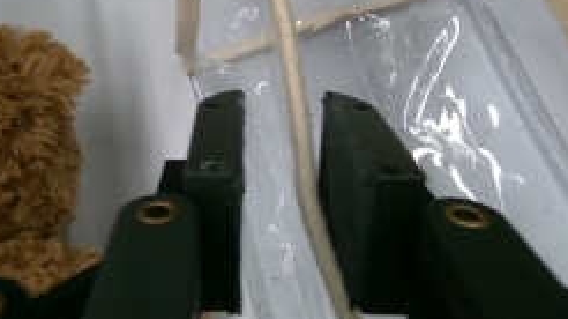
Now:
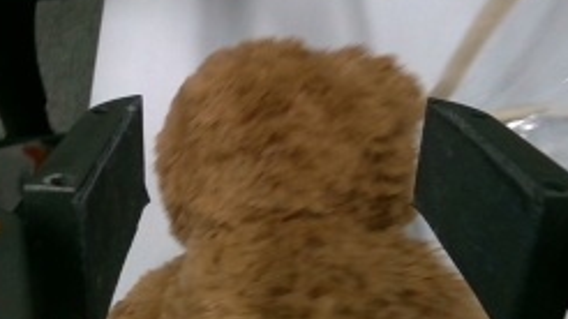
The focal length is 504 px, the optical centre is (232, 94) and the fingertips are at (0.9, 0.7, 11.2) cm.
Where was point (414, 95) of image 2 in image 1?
[62, 76]
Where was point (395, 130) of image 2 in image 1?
[7, 129]
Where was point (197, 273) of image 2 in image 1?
out of view
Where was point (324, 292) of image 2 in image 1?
out of view
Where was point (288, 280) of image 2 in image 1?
out of view
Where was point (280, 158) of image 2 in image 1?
out of view
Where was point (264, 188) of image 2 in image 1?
out of view
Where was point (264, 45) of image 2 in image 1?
out of view
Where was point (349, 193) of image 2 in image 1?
out of view
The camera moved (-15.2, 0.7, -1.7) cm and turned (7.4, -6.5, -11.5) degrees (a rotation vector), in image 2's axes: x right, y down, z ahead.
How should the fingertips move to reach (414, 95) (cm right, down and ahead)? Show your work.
In image 1: (62, 76)
Lens distortion: small
With the camera's turn undone = (62, 76) rotated by (-7.4, 6.5, 11.5) degrees = (124, 113)
Shift in x = 124 - 414 = -290 px
Pixels from centre = 124 - 232 = -108 px
Depth = (focal length * move right - pixels from centre * move ahead) / shift = (504 * (-15.2) - (-108) * (-1.7)) / (-290) = (-7660.8 - 183.6) / (-290) = -7844.4 / (-290) = 27.0 cm
Right of the camera = (x - centre x) * depth / focal length = (414 - 232) * 27.0 / 504 = 9.8 cm
Down from the camera = (y - centre y) * depth / focal length = (95 - 94) * 27.0 / 504 = 0.1 cm
From the fingertips = (right, down, depth) - fingertips = (9.8, 0.1, 27.0) - (0.9, 0.7, 11.2) = (8.9, -0.6, 15.8) cm
Between the fingers? no
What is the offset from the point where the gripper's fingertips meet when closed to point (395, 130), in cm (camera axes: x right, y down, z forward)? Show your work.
In image 1: (7, 129)
Lens distortion: small
With the camera's turn undone = (7, 129) rotated by (-7.4, 6.5, 11.5) degrees = (61, 153)
Shift in x = 61 - 395 = -334 px
Pixels from centre = 61 - 232 = -171 px
Depth = (focal length * move right - pixels from centre * move ahead) / shift = (504 * (-15.2) - (-171) * (-1.7)) / (-334) = (-7660.8 - 290.7) / (-334) = -7951.5 / (-334) = 23.8 cm
Right of the camera = (x - centre x) * depth / focal length = (395 - 232) * 23.8 / 504 = 7.7 cm
Down from the camera = (y - centre y) * depth / focal length = (130 - 94) * 23.8 / 504 = 1.7 cm
From the fingertips = (right, down, depth) - fingertips = (7.7, 1.7, 23.8) - (0.9, 0.7, 11.2) = (6.8, 1.0, 12.6) cm
Between the fingers? no
